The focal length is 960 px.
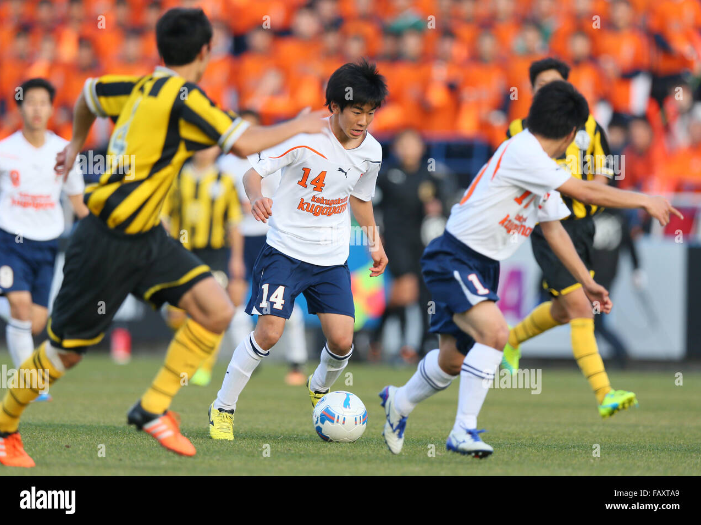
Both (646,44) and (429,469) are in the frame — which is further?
(646,44)

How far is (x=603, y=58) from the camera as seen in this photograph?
14.1 meters

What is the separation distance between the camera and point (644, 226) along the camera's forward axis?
12.6 m

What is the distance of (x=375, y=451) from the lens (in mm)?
5500

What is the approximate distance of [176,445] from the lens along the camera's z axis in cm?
462

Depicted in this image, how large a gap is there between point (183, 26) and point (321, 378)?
8.61 ft

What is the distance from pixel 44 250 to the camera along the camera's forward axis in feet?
26.9

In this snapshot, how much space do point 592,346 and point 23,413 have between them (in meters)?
4.16

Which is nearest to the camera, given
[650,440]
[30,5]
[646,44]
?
[650,440]

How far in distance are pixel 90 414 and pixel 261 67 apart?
9694 mm

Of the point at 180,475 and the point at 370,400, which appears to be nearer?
the point at 180,475

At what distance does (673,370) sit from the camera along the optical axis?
11894mm

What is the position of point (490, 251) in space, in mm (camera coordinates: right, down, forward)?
(810, -65, 5540)

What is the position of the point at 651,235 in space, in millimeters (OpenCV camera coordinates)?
(3882, -351, 12386)

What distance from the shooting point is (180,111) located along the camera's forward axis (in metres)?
4.48

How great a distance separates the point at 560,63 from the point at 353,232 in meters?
5.64

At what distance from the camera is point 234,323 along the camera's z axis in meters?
10.7

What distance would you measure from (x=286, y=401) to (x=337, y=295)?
258 cm

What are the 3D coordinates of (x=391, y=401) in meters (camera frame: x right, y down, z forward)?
(0.24, 0.82, 5.63)

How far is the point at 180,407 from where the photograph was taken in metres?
7.73

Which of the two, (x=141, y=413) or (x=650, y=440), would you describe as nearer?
(x=141, y=413)

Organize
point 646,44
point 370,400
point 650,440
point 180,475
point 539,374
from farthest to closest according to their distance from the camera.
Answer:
point 646,44 → point 539,374 → point 370,400 → point 650,440 → point 180,475

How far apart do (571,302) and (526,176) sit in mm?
1969
